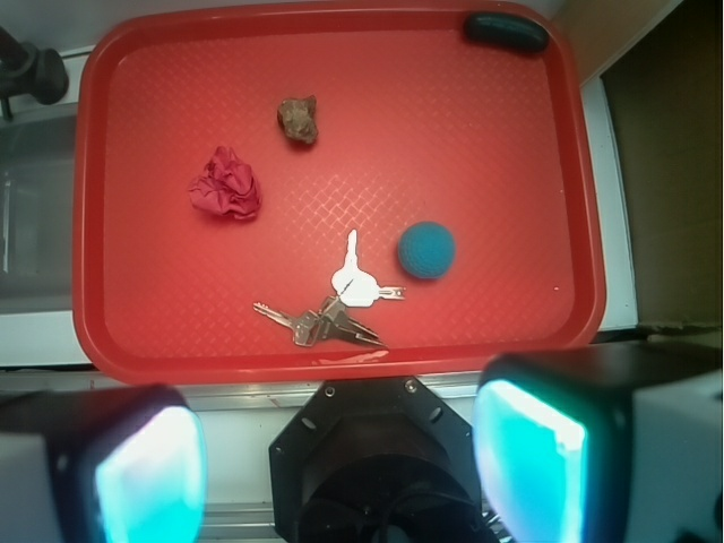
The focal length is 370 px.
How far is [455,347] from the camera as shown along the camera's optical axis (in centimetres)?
28.7

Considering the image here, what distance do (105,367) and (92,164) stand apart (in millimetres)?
157

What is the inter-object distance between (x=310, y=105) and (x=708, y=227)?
0.984 feet

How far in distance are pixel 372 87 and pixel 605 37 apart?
18.5cm

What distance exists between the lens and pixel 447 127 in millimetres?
304

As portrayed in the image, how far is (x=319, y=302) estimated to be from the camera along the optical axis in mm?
289

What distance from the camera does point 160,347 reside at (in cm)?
28.2

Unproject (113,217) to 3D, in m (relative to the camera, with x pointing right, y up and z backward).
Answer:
(-0.182, 0.047, -0.287)

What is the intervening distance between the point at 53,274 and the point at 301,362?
21.6 centimetres

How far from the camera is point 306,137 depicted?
0.28 meters

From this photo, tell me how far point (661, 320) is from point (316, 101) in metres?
0.33

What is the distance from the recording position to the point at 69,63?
0.976 feet

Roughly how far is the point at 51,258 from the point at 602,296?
0.45 m

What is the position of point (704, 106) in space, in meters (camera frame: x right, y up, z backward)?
(0.247, 0.116, -0.222)

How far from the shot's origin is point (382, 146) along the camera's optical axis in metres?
0.30

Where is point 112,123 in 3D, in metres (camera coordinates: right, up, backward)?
(-0.190, 0.126, -0.293)

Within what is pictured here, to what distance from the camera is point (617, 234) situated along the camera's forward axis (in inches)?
11.99

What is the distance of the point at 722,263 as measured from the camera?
22.6 centimetres
